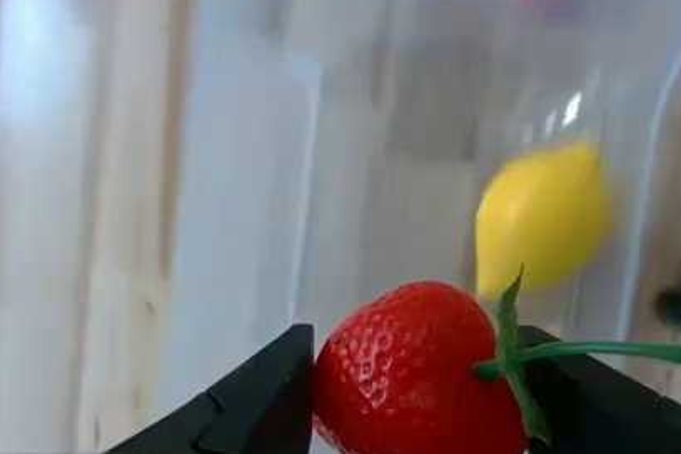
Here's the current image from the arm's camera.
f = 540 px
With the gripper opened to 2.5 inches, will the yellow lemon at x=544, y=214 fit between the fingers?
yes
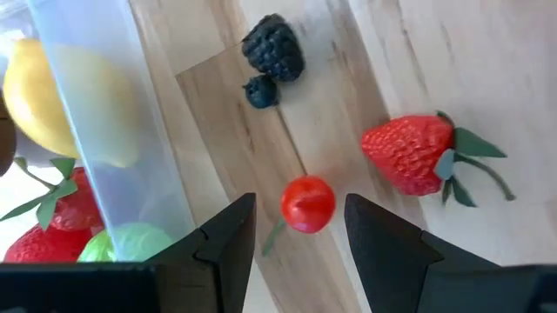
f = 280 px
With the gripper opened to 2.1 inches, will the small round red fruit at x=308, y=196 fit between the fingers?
yes
